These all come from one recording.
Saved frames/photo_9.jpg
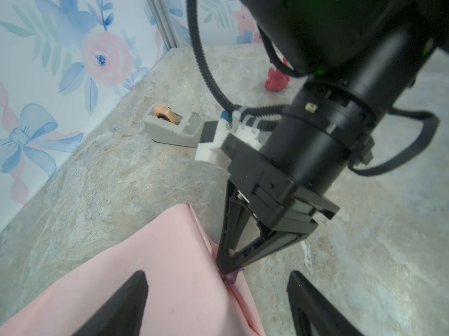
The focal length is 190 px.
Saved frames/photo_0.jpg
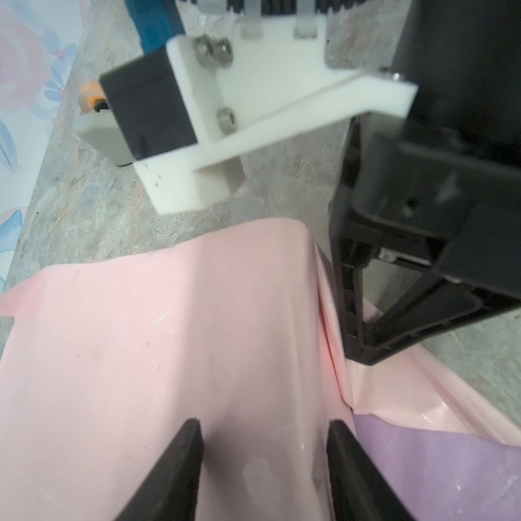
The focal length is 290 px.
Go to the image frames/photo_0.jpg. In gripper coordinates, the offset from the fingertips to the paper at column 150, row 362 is 2 inches to the left, 0 inches up and 1 inch forward.
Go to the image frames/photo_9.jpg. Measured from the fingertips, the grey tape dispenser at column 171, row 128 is 12 inches away.
